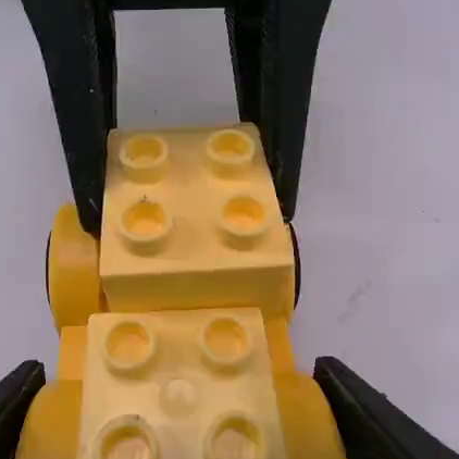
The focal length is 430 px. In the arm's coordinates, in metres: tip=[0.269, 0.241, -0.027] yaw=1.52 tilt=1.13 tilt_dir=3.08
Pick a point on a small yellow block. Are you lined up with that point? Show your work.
Small yellow block: at (73, 336)
Where the gripper would land if it went straight down: (185, 384)
Error right in the image: about -0.024 m
Error up in the image: about 0.009 m
Image right, in the arm's axes = (cos(yaw), sin(yaw)) = (cos(1.52), sin(1.52)) = (0.051, 0.999)
Image up, in the arm's axes = (-sin(yaw), cos(yaw)) = (-0.999, 0.051)
Move = error right * image right + error up * image up = -0.024 * (0.051, 0.999) + 0.009 * (-0.999, 0.051) = (-0.010, -0.024) m
Target = tip + move = (0.269, 0.241) + (-0.010, -0.024) = (0.259, 0.217) m
Length of the move = sqrt((-0.010)^2 + (-0.024)^2) = 0.026 m
Lined up (within 0.02 m)? 0.026 >= 0.02, so no
